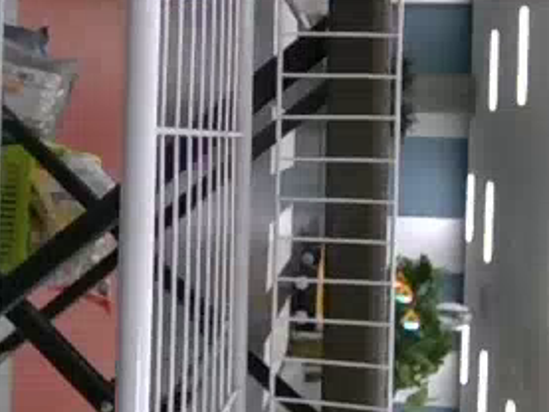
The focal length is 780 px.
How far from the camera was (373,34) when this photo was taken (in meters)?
0.485

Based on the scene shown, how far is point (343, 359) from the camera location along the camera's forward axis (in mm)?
512

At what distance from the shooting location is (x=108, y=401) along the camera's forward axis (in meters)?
0.703

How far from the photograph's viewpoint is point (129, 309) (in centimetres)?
26.3

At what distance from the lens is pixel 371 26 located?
1.600ft

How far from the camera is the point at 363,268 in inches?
19.66
